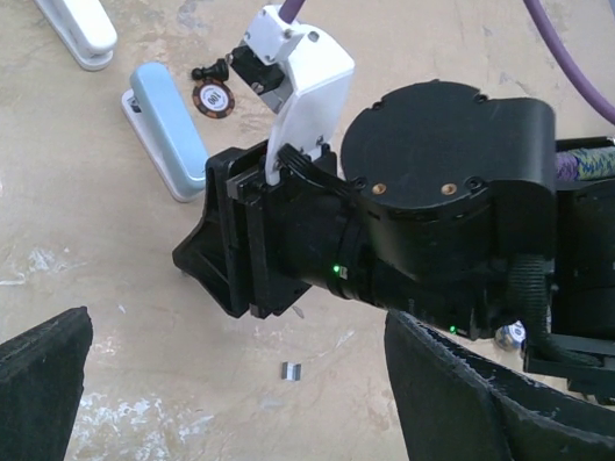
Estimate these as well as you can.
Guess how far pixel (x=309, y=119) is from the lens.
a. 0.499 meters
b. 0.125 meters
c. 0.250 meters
c
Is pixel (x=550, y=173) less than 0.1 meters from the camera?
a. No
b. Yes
a
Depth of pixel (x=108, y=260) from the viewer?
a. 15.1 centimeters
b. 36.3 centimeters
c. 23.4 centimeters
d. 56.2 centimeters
b
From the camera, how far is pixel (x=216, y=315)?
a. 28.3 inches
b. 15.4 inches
b
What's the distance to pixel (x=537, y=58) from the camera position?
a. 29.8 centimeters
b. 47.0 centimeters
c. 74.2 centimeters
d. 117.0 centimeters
c
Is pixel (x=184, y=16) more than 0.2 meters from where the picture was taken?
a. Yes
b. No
a
